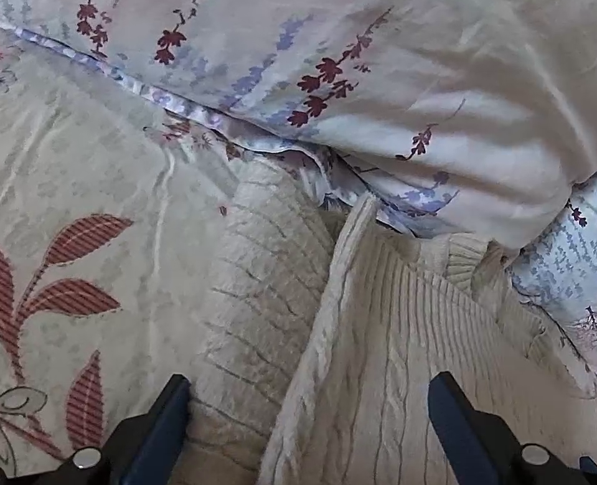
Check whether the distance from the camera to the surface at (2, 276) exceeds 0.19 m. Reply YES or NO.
NO.
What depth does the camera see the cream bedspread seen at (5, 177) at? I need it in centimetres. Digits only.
10.7
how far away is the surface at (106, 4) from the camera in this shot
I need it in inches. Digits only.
4.4
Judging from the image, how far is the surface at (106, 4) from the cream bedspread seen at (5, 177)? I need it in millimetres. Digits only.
73
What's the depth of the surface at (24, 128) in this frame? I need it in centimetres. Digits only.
11.9
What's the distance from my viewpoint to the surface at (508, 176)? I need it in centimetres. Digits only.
18.6
